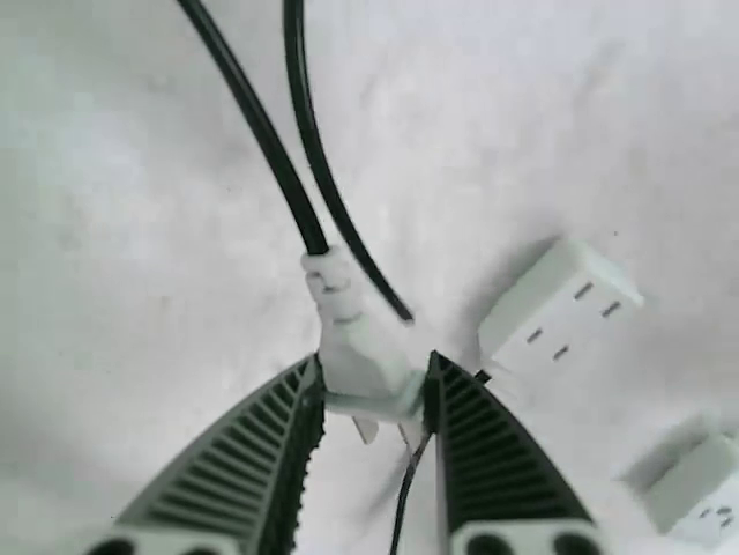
So how far away from us is the white outlet block near (560, 305) in this picture? [centimeters]
16.9
Quick one: depth of the spot at pixel (289, 126)? [centimeters]
16.0
Compute the depth of the spot at pixel (65, 81) in camera coordinates. [centimeters]
15.7
Camera distance of the spot at pixel (254, 289)? [centimeters]
19.1
Tell me how far into the scene the spot at pixel (183, 273) sits, measured from the camera. [centimeters]
19.0
The spot at pixel (398, 124) and the spot at pixel (644, 407): how much farther off is the second one? [centimeters]
5.0
How far away does the spot at pixel (397, 132) sit from the point where this was shot? [centimeters]
15.8
What's the spatial distance between the white outlet block near (560, 305) and the spot at pixel (254, 289)? [centimeters]
10.6
